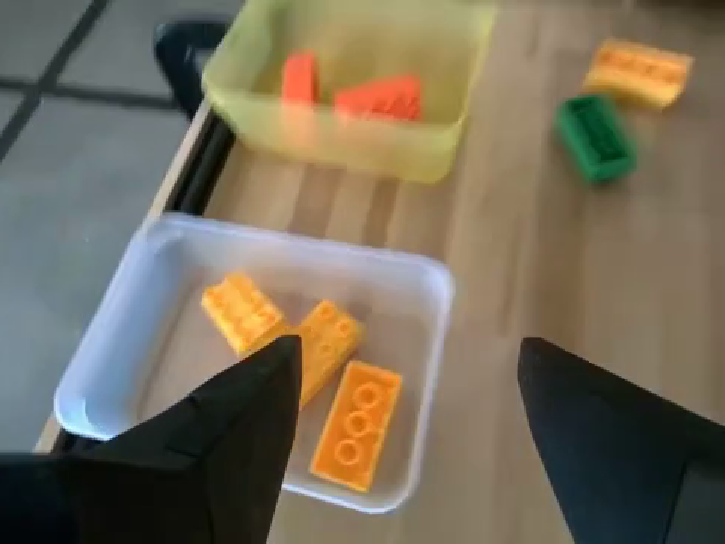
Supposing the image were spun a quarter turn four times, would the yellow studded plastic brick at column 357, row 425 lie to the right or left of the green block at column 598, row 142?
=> left
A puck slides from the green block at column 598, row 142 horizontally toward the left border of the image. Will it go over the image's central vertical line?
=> yes
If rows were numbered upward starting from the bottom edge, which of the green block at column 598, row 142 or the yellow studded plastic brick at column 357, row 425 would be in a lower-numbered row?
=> the yellow studded plastic brick
